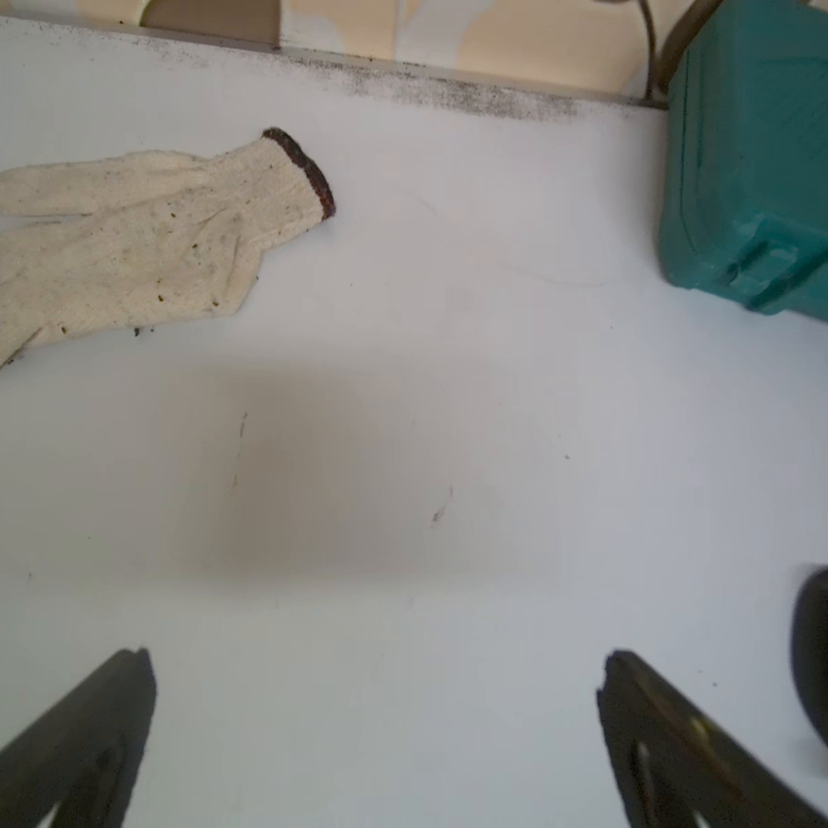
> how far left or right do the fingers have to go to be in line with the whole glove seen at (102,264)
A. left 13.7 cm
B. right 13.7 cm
A
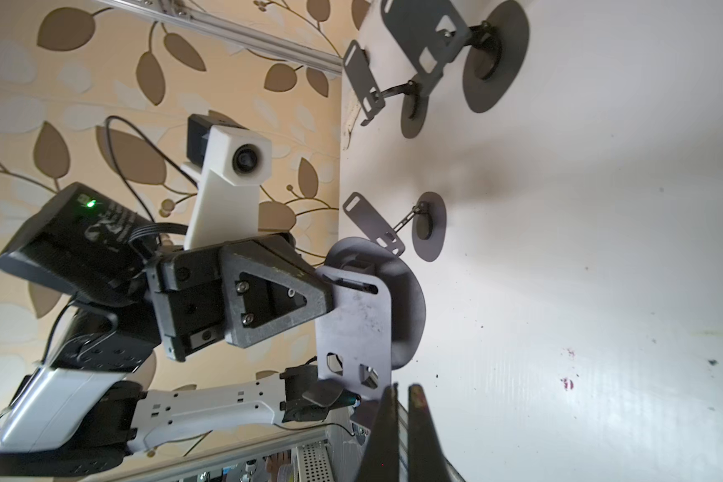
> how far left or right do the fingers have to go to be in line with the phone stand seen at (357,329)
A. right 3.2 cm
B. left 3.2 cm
B
